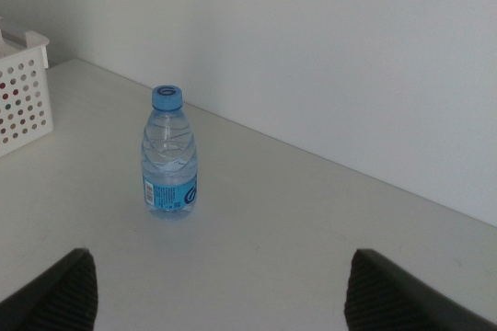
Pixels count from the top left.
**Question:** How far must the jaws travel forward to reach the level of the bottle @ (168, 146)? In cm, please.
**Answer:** 31.8 cm

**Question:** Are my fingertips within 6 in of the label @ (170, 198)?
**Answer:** no

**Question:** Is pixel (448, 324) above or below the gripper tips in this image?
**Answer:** below

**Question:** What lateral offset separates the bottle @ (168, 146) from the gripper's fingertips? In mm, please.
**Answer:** left: 42 mm

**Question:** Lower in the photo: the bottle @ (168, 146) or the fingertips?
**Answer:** the fingertips

